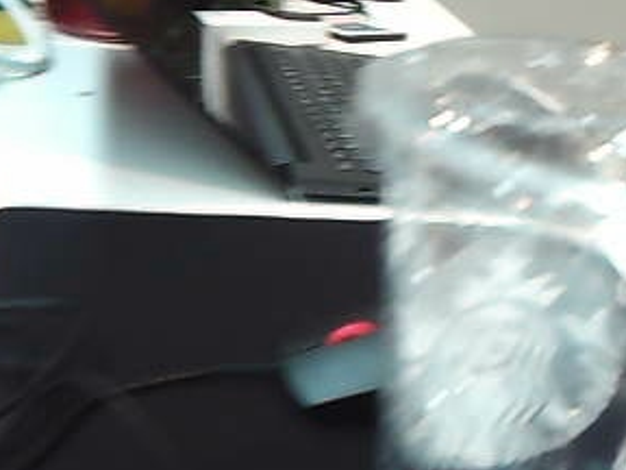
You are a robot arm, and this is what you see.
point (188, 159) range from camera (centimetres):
56
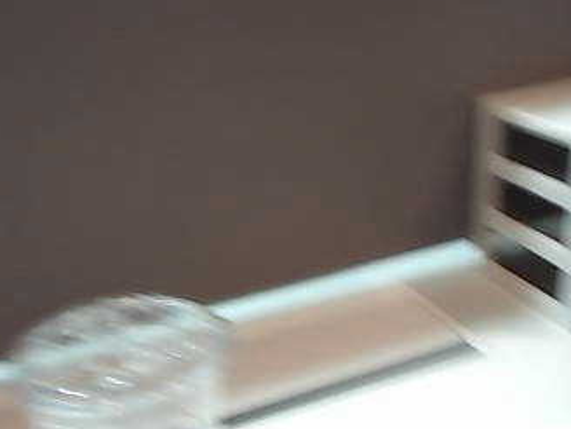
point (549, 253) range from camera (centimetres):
61
